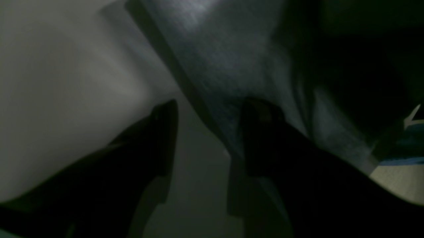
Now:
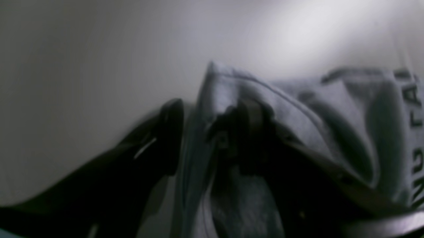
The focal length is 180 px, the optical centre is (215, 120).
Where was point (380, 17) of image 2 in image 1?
out of view
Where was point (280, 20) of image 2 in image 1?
out of view
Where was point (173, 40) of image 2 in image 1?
out of view
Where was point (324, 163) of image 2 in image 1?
on the gripper
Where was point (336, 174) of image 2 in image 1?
on the gripper
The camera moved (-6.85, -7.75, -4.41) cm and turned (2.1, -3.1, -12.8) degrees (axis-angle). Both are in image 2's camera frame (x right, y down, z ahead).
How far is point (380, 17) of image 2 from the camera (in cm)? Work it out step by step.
In image 1: out of view, so can't triangulate
Depth by eye ≈ 19.6 cm
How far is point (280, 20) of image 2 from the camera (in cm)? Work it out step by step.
In image 1: out of view, so can't triangulate
Depth by eye ≈ 16.1 cm
